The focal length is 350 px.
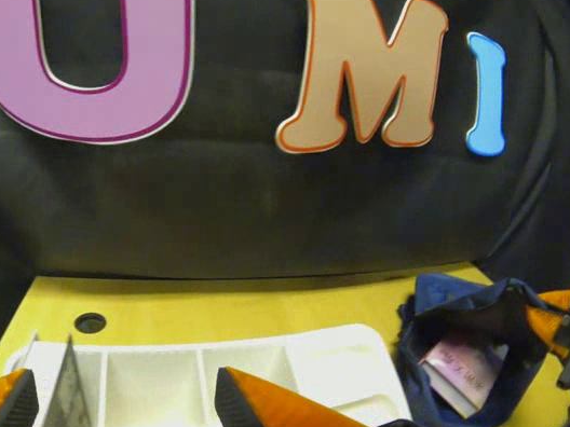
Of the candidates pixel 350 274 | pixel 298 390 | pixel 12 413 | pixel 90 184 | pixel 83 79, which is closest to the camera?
pixel 12 413

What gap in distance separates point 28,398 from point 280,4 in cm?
45.9

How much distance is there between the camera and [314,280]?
69.0 centimetres

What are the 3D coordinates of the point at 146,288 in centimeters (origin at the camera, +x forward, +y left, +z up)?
(57.0, 24.2, -15.5)

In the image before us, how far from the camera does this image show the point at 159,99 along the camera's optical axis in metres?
0.320

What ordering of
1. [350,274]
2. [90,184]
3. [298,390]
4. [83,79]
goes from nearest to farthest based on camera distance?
1. [298,390]
2. [83,79]
3. [90,184]
4. [350,274]

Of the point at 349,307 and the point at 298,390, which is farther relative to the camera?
the point at 349,307

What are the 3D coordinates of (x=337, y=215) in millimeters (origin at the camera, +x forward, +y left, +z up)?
(569, -88, -3)

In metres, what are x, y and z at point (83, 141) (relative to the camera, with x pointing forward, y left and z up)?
(0.344, 0.227, 0.100)

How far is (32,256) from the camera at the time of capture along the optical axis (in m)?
0.446

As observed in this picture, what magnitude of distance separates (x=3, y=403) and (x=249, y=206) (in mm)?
440

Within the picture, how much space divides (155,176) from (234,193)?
11.4 centimetres

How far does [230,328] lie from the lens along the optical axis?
1.777 ft

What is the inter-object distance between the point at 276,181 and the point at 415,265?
496mm

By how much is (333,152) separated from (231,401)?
41.9 cm

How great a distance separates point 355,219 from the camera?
595 mm

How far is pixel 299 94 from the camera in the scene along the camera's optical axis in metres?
0.419

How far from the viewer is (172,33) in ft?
0.895

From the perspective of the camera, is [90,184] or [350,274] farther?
[350,274]

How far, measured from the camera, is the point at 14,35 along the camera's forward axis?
244 millimetres

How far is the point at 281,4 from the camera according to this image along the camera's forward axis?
348 mm

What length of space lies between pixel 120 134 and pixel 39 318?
0.386 metres

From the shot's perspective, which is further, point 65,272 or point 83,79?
point 65,272
